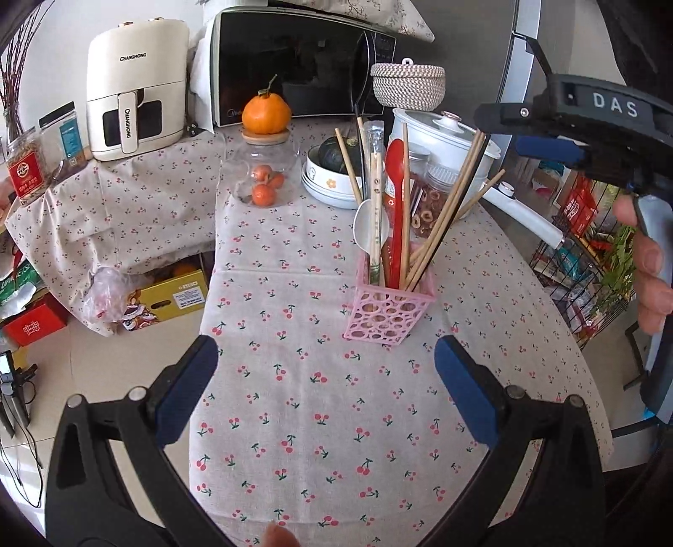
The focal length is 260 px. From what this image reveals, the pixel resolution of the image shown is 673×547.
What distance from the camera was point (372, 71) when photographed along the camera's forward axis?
0.43 metres

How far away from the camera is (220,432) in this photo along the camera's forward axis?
19.2cm

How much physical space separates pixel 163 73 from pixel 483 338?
0.71 m

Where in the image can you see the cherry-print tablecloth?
[320,412]

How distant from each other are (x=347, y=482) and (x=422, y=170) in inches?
16.55

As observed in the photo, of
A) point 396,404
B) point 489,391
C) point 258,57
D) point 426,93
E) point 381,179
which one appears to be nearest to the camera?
point 489,391

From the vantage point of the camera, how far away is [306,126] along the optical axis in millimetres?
576

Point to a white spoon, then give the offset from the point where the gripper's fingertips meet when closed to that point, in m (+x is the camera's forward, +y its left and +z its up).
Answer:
(367, 227), offset (0.097, -0.038, 0.068)

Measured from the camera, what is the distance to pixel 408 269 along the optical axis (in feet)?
0.85

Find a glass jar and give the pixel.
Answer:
(263, 177)

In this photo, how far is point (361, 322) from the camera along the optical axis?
0.26 metres

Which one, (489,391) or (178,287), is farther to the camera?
(178,287)

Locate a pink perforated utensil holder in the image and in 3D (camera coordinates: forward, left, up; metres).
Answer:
[389, 314], at (0.245, -0.063, -0.048)

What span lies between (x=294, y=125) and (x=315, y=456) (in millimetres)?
630

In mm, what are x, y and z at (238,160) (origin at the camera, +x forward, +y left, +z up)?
(389, 144, 173)

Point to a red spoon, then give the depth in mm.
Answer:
(396, 202), 255 mm

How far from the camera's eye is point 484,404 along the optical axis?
0.208 ft

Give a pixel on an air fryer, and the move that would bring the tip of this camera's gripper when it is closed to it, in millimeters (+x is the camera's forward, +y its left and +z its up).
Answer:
(137, 84), offset (160, 346, 366)

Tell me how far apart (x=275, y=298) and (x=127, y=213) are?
1.280ft

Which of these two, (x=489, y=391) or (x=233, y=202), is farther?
(x=233, y=202)

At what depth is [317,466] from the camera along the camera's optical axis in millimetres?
182

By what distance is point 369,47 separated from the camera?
440 mm

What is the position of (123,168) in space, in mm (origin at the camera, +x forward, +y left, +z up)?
(372, 401, 192)
